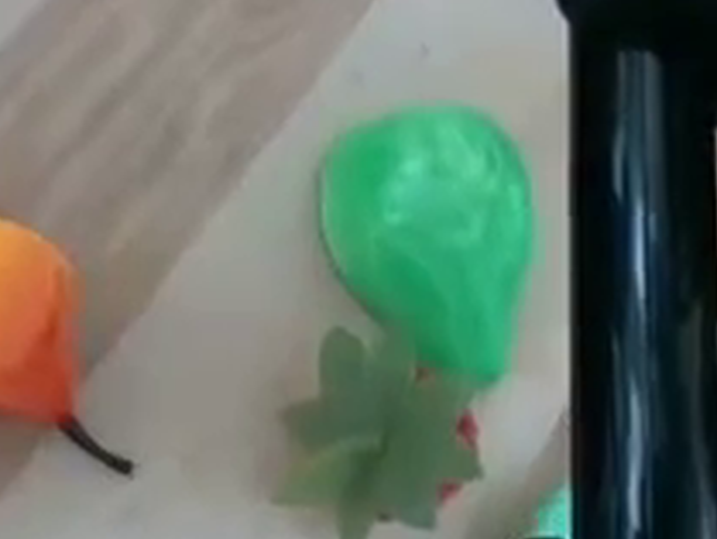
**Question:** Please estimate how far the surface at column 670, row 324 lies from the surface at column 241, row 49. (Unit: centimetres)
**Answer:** about 16.2 centimetres

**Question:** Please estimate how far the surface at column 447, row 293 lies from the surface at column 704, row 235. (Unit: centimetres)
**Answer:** about 13.1 centimetres

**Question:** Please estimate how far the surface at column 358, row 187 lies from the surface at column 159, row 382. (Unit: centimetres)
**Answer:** about 5.5 centimetres

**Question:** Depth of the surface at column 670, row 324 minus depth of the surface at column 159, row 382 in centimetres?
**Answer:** about -12.0 centimetres

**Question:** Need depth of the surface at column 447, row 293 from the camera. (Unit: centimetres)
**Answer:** about 22.9 centimetres

